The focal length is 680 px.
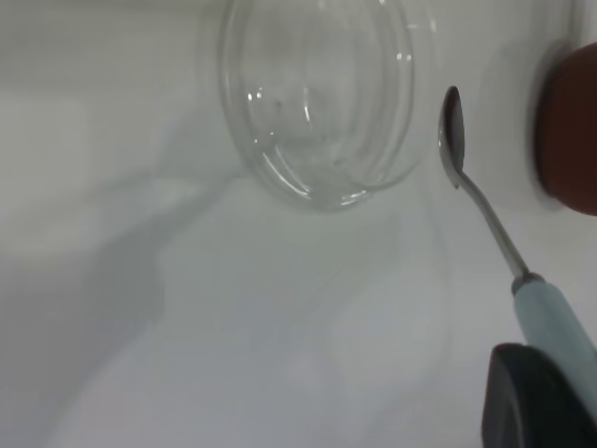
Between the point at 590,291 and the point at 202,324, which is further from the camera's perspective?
the point at 590,291

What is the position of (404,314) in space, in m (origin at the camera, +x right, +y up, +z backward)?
(0.046, -0.039, -0.292)

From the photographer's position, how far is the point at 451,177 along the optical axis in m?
0.306

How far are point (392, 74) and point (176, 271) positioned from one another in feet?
0.400

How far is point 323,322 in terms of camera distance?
25.4 centimetres

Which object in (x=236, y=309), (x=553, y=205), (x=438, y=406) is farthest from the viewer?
(x=553, y=205)

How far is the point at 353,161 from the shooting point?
0.256 m

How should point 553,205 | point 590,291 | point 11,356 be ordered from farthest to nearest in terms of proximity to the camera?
point 590,291 > point 553,205 > point 11,356

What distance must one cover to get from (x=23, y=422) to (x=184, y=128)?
0.090 meters

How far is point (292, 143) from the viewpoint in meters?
0.231

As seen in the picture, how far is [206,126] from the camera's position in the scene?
0.673 feet

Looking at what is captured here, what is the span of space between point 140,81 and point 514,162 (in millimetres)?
218

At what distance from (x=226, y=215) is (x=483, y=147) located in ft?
0.520

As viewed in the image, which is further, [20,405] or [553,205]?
[553,205]

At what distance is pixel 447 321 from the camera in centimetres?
31.8

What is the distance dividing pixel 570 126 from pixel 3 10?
26.7 cm

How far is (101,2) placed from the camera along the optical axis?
0.583 feet

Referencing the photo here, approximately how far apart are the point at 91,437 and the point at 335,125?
0.131 m

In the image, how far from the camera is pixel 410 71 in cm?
27.6

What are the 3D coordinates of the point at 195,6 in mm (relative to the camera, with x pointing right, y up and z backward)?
(-30, 63, -199)

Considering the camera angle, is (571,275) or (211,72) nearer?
(211,72)

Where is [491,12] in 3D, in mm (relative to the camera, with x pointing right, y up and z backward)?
(88, 96, -315)

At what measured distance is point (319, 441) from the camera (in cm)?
25.9
